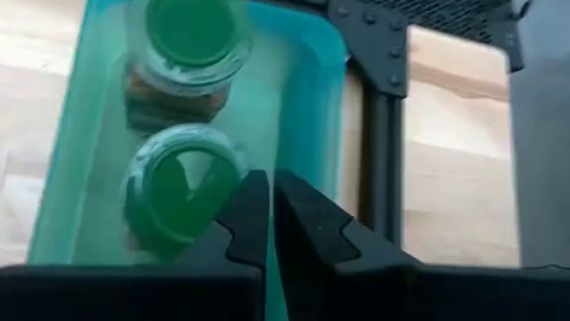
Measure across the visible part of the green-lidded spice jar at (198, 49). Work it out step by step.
Physical size ≈ 4.2 cm
Opposite edges: (129, 49), (250, 49)
Apparent size = 250 - 129 = 121 px
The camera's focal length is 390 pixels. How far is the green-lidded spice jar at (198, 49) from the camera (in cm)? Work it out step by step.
Depth = focal length * physical size / apparent size = 390 * 4.2 / 121 = 13.5 cm
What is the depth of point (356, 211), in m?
0.252
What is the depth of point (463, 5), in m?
0.709
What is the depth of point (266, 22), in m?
0.210
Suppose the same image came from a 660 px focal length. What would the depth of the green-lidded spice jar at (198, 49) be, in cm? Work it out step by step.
Depth = focal length * physical size / apparent size = 660 * 4.2 / 121 = 22.9 cm
